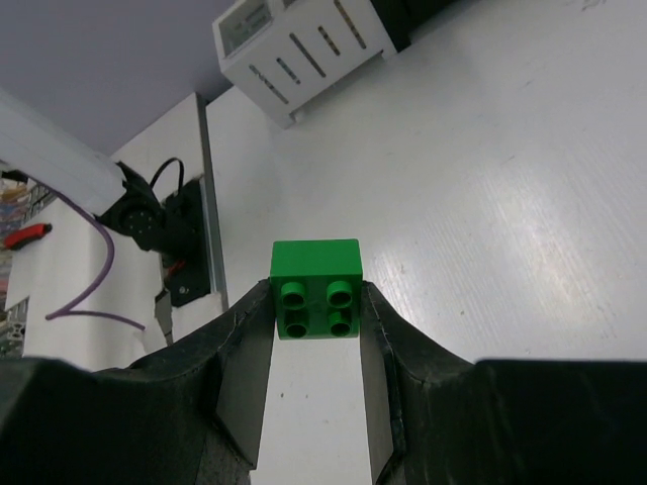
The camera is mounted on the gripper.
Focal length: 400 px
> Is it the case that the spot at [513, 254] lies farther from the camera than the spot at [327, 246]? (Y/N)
Y
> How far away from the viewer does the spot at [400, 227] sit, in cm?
Depth: 43.6 centimeters.
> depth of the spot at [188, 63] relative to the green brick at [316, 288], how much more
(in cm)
Looks like 53.9 centimeters.
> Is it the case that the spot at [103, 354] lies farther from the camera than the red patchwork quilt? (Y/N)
There isn't a red patchwork quilt in this view.
